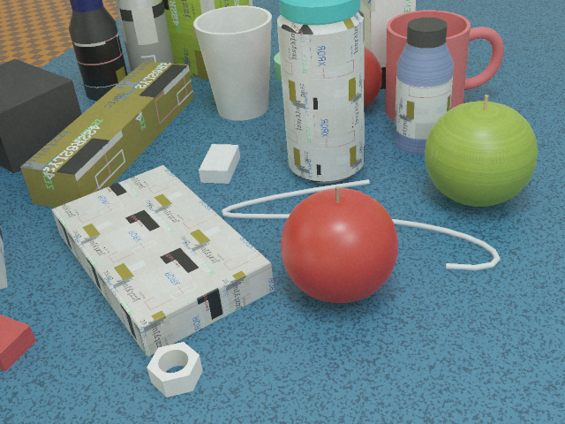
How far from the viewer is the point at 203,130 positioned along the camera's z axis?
620 millimetres

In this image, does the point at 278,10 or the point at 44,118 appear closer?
the point at 44,118

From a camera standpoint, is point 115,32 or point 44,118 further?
point 115,32

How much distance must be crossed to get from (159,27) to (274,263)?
12.52 inches

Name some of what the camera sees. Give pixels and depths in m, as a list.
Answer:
- cup (237, 58): 0.585 m

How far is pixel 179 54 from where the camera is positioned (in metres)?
0.707

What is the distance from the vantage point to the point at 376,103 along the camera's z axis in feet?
2.088

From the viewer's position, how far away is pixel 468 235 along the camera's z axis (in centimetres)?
46.3

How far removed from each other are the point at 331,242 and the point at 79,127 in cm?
28.1

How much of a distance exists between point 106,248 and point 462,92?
33.5 centimetres

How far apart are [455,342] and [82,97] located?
47.3cm

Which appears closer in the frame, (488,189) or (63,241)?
(488,189)

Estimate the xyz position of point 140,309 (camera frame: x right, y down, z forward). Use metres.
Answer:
(-0.083, 0.057, 0.397)

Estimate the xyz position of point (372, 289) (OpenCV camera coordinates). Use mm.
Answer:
(54, 46, 400)

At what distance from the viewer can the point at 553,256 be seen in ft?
1.460

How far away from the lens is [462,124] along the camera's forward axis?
46.0 centimetres

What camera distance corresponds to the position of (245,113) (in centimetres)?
62.4

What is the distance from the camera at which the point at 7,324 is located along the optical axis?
41.2cm
